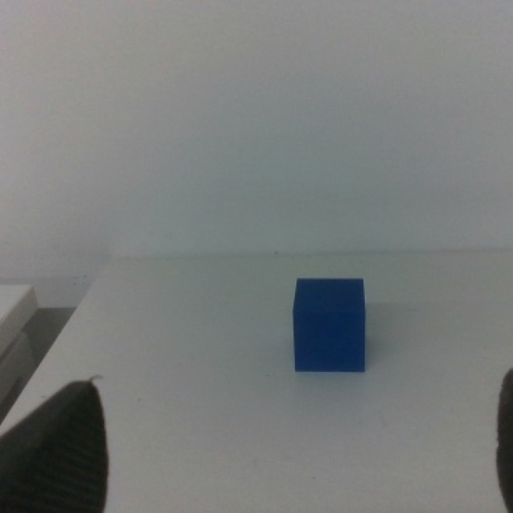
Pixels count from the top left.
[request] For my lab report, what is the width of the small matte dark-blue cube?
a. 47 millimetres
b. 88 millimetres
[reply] a
